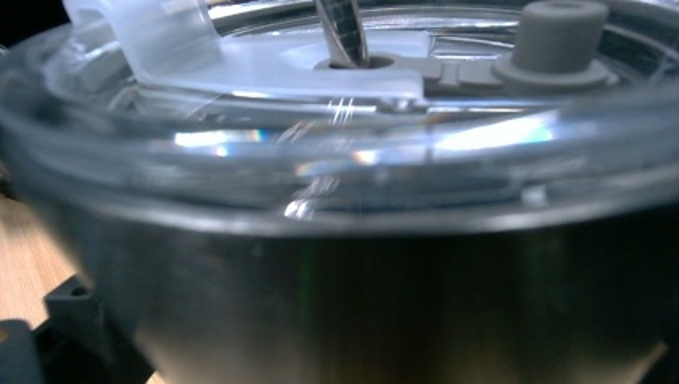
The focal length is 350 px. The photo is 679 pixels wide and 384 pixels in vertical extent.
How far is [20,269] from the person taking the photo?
10.16 inches
